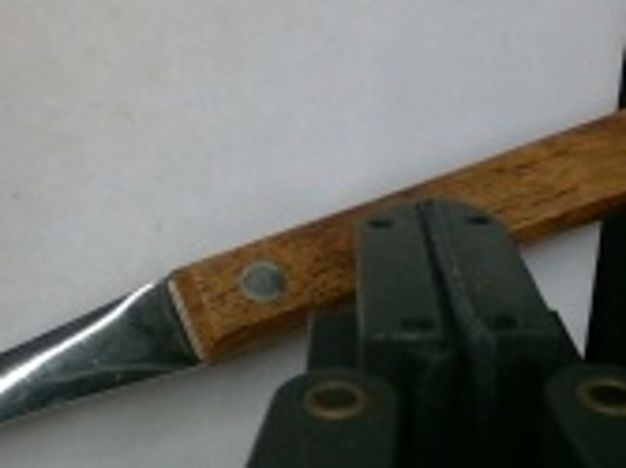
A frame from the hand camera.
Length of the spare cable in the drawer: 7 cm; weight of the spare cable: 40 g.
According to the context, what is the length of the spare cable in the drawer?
The spare cable in the drawer is 7 cm long.
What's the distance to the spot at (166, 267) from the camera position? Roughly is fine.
12 centimeters
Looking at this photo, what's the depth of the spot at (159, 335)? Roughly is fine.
11 centimeters
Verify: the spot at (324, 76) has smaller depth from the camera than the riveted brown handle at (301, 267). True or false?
false
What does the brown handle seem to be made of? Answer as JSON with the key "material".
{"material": "wood"}
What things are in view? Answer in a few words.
A metal utensil with a brown handle, a dark gripper, and a pale surface.
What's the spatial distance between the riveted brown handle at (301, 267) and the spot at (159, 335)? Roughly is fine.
3 centimeters
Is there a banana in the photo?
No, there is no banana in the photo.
